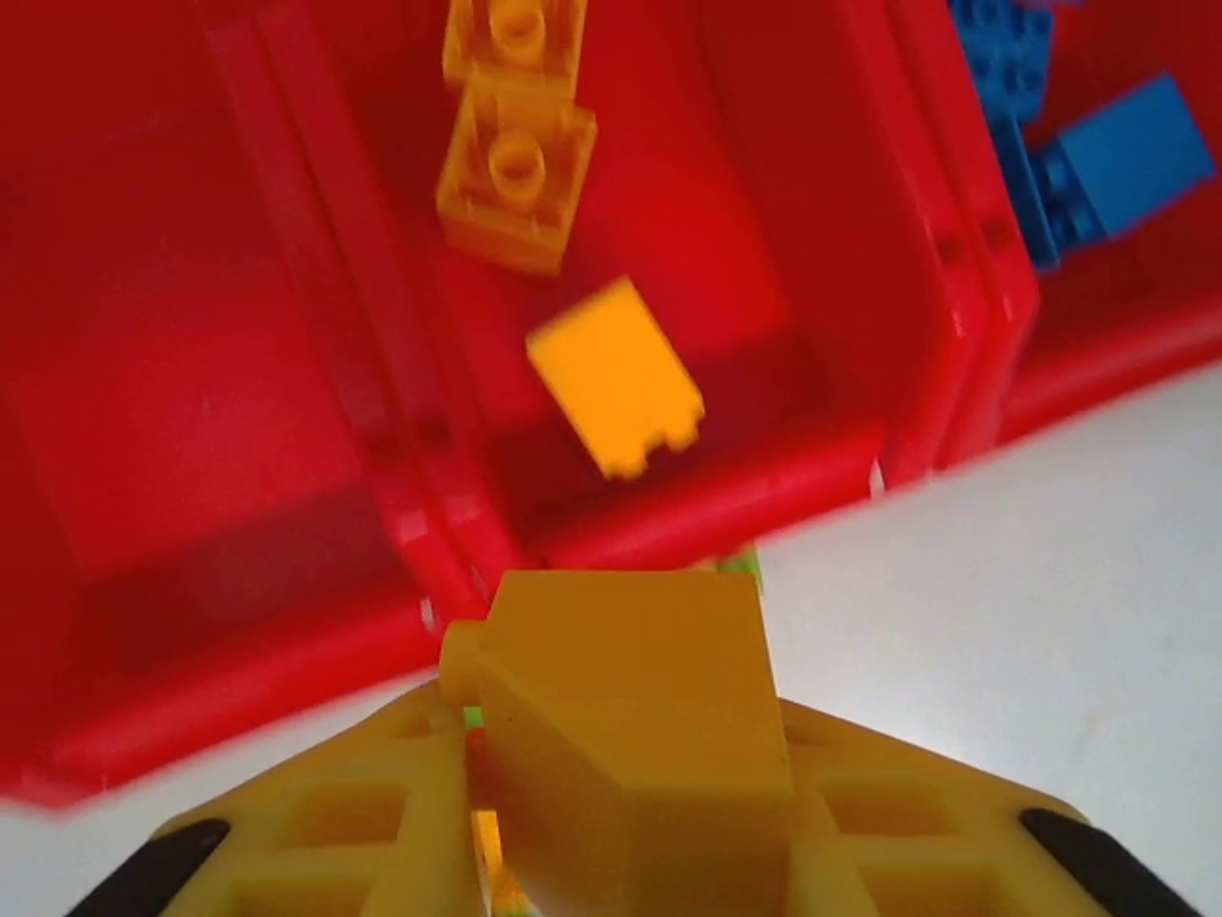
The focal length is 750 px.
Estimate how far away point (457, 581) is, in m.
0.157
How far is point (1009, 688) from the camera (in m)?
0.243
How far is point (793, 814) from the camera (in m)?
0.063
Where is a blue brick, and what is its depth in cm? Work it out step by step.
Position in the image: (1135, 153)
Opposite edges: (1092, 113), (1152, 213)
Apparent size = sqrt((1152 - 1092)**2 + (213 - 113)**2) = 117 px
True size ~ 3.3 cm
Distance from the camera = focal length * true size / apparent size = 750 * 3.3 / 117 = 21.2 cm
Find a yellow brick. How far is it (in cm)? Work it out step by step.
Position in the image: (604, 358)
Opposite edges: (573, 309), (657, 443)
Apparent size = sqrt((657 - 573)**2 + (443 - 309)**2) = 158 px
True size ~ 4.0 cm
Distance from the camera = focal length * true size / apparent size = 750 * 4.0 / 158 = 19.0 cm
